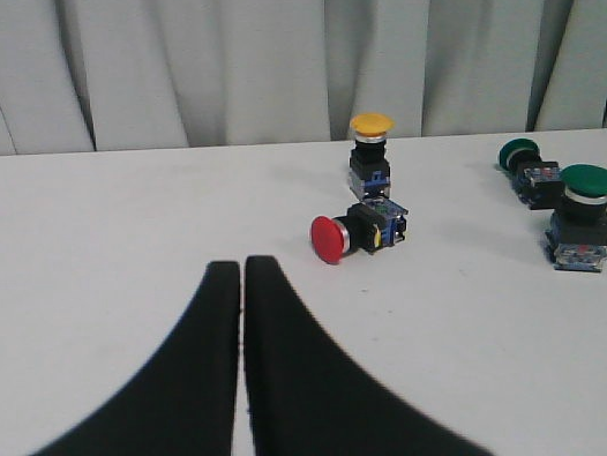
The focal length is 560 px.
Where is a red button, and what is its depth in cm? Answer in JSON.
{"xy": [327, 236], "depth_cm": 45.3}
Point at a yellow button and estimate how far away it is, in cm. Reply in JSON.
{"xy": [367, 124], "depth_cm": 52.3}
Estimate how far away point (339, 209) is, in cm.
53.9
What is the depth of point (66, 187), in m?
0.620
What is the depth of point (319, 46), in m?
0.621
